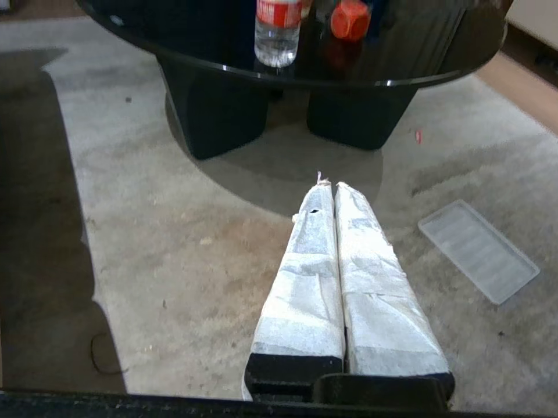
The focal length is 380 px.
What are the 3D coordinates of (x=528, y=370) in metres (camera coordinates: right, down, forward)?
(0.521, 0.338, 0.751)

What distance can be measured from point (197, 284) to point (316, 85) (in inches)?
19.21

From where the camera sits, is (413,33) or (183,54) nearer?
(183,54)

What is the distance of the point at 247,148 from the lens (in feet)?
3.663

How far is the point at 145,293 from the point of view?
31.22 inches

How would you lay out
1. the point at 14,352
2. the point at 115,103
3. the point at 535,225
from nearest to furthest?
the point at 14,352
the point at 535,225
the point at 115,103

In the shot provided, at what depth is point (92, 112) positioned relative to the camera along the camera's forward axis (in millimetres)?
1158

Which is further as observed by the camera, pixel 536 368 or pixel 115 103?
pixel 115 103

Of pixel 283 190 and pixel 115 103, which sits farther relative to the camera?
pixel 115 103

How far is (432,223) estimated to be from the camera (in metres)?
0.985

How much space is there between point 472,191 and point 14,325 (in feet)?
3.818

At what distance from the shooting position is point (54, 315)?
2.452 feet

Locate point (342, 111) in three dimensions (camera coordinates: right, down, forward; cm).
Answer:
(18.3, -27.9, 107.2)

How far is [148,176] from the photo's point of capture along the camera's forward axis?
39.70 inches

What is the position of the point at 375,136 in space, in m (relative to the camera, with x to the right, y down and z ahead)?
(0.286, -0.214, 1.099)

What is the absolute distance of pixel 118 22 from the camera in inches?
24.67

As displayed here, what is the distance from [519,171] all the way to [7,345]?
4.603 ft

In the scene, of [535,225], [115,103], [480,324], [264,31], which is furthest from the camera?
[115,103]

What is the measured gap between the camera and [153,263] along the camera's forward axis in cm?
83.9

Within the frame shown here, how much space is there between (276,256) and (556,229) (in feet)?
2.627

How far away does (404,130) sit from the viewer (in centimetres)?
125.1

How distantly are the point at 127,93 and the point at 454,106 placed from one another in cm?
115.6

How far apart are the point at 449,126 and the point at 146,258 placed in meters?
1.065
